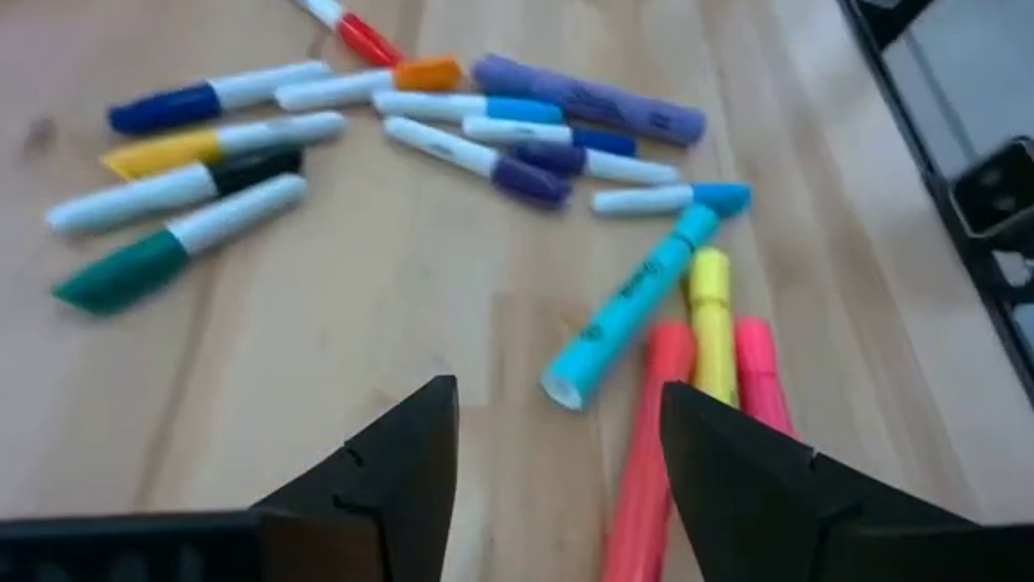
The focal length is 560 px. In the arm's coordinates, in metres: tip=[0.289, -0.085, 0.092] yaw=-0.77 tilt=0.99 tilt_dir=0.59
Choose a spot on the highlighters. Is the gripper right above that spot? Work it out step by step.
Highlighters: at (685, 355)
Spot straight below the gripper: (468, 515)
Gap right in the picture ≈ 0.074 m
Gap up in the picture ≈ 0.058 m
Picture right, in the arm's axes = (cos(yaw), sin(yaw)) = (cos(-0.77), sin(-0.77)) = (0.718, -0.696)
Picture up, in the arm's axes = (-sin(yaw), cos(yaw)) = (0.696, 0.718)
Move = gap right * picture right + gap up * picture up = 0.074 * (0.718, -0.696) + 0.058 * (0.696, 0.718) = (0.093, -0.010) m
Goal = tip + move = (0.289, -0.085) + (0.093, -0.010) = (0.382, -0.095) m
Distance to move = sqrt(0.093^2 + (-0.010)^2) = 0.094 m
Lined up (within 0.02 m)? 0.094 >= 0.02, so no
